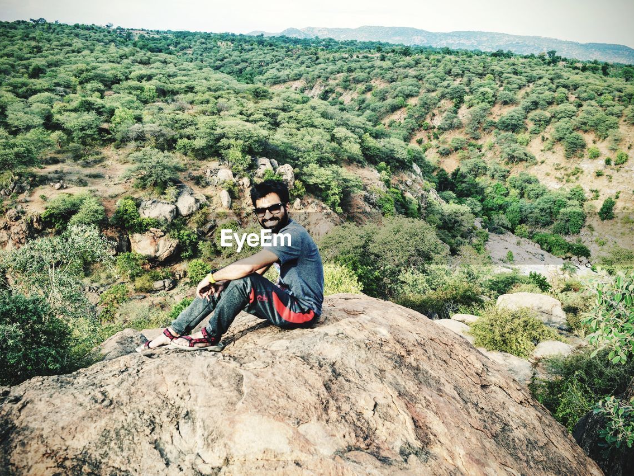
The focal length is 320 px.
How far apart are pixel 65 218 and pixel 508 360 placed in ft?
71.2

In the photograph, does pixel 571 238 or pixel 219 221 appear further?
pixel 571 238

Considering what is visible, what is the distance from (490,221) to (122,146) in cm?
4058

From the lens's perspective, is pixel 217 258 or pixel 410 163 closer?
pixel 217 258

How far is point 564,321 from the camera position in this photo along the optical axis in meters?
13.1

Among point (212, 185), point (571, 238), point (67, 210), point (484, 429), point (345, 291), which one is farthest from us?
point (571, 238)

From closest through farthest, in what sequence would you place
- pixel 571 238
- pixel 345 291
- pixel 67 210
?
1. pixel 345 291
2. pixel 67 210
3. pixel 571 238

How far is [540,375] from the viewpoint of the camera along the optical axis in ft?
28.7

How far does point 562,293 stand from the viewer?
56.5 feet

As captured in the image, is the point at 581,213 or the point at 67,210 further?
the point at 581,213

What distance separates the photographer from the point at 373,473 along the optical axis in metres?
2.01

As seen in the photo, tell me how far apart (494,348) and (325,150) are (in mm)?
23495

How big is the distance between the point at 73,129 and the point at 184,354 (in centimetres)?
2817

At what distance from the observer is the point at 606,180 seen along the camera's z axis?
136 feet

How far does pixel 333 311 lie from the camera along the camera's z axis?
3.97 m

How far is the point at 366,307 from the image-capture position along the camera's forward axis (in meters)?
4.29

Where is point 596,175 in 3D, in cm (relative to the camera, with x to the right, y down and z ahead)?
(3557, -799, 4200)

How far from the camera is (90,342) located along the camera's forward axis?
723cm

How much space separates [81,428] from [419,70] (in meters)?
73.2

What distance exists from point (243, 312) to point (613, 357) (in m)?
4.02

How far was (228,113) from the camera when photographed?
29.9 meters

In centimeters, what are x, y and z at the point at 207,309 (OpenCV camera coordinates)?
(-104, 68, 304)

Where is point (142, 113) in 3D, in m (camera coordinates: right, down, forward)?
(-14.79, -10.51, 27.15)
